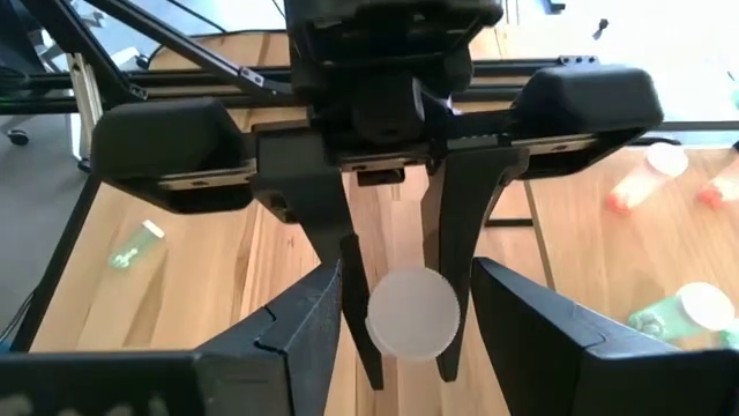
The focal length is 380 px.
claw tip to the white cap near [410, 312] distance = 1.2 cm
